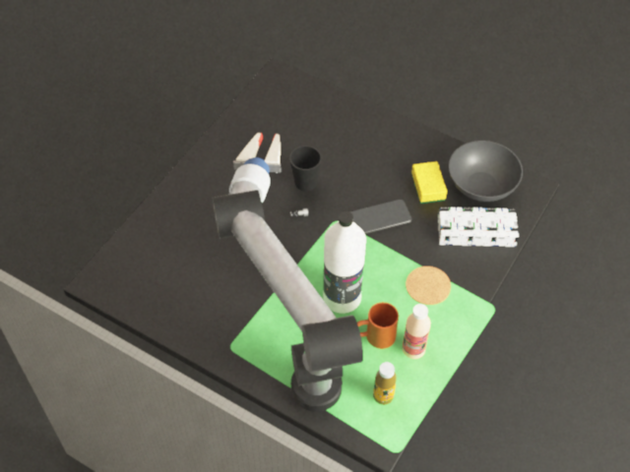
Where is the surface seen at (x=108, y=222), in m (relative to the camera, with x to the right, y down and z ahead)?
(-0.671, -0.043, 3.124)

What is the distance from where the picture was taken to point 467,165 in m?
2.44

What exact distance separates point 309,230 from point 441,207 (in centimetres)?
32.5

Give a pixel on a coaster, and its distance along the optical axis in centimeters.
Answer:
[428, 285], 224.1 centimeters

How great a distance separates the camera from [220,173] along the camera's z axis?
96.05 inches

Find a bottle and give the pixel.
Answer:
(416,332)

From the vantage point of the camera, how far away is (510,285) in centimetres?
298.9

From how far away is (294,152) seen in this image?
236.3 cm

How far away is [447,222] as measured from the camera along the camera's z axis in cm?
230.2

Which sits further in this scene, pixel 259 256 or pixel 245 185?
pixel 245 185

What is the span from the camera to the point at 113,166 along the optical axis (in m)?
3.26

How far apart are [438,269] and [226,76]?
60.58 inches

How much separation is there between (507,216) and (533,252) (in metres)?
0.79

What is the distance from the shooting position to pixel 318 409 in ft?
6.71

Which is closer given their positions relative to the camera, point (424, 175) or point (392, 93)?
point (424, 175)

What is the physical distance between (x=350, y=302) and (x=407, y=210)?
0.32 metres

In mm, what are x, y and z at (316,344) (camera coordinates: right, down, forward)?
(3, 186, 1645)

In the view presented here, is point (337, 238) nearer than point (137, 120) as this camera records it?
Yes

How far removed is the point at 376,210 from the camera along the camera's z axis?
7.749ft
